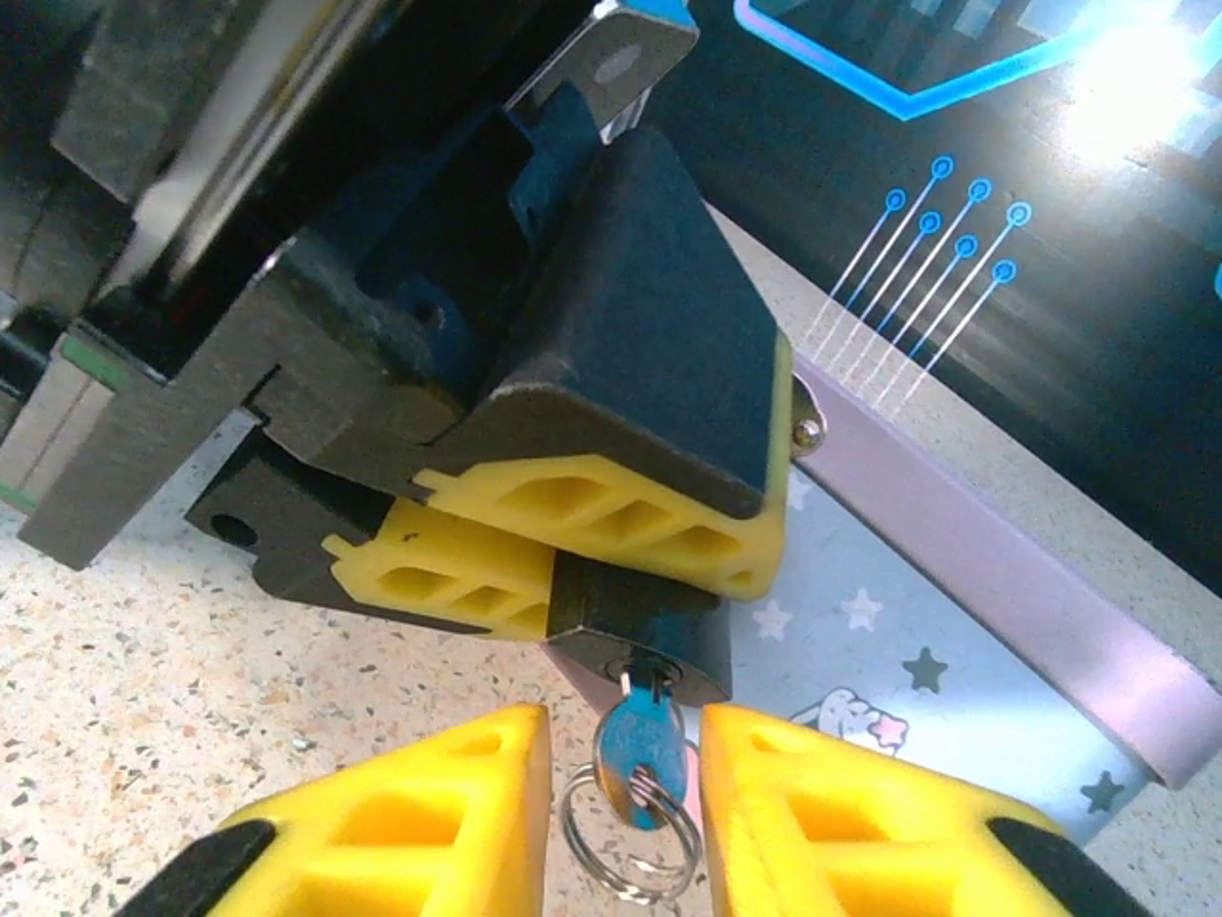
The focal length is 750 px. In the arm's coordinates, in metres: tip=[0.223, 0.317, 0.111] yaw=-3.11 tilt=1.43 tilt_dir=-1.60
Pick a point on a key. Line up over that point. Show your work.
Key: pixel (636, 749)
Going straight down, the gripper lands at: (613, 759)
Error right in the picture ~ 0.003 m
Error up in the picture ~ 0.002 m
Picture right, in the arm's axes = (cos(yaw), sin(yaw)) = (cos(-3.11), sin(-3.11)) = (-1.000, -0.032)
Picture up, in the arm's axes = (-sin(yaw), cos(yaw)) = (0.032, -1.000)
Move = error right * picture right + error up * picture up = 0.003 * (-1.000, -0.032) + 0.002 * (0.032, -1.000) = (-0.003, -0.002) m
Target = tip + move = (0.223, 0.317) + (-0.003, -0.002) = (0.220, 0.315) m
Length of the move = sqrt((-0.003)**2 + (-0.002)**2) = 0.004 m
Already lined up (within 0.02 m)? 0.004 < 0.02, so yes
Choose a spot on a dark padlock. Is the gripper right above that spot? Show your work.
Dark padlock: pixel (640, 621)
Going straight down, the gripper lands at: (613, 759)
Error right in the picture ~ -0.001 m
Error up in the picture ~ 0.013 m
Picture right, in the arm's axes = (cos(yaw), sin(yaw)) = (cos(-3.11), sin(-3.11)) = (-1.000, -0.032)
Picture up, in the arm's axes = (-sin(yaw), cos(yaw)) = (0.032, -1.000)
Move = error right * picture right + error up * picture up = -0.001 * (-1.000, -0.032) + 0.013 * (0.032, -1.000) = (0.001, -0.013) m
Target = tip + move = (0.223, 0.317) + (0.001, -0.013) = (0.224, 0.304) m
Length of the move = sqrt(0.001**2 + (-0.013)**2) = 0.013 m
Lined up (within 0.02 m)? 0.013 < 0.02, so yes
